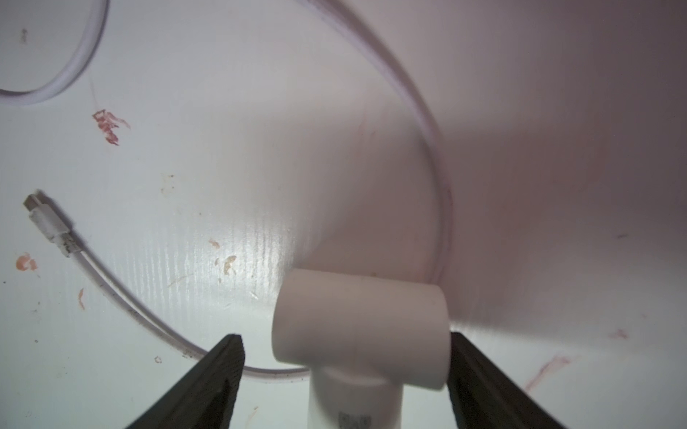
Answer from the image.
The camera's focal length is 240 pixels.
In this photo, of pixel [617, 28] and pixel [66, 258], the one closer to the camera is pixel [617, 28].
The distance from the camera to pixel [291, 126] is 10.5cm.
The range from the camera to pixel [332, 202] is 11.1cm.
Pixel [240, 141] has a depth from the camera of 10.8cm.
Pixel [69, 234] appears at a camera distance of 12.5cm.
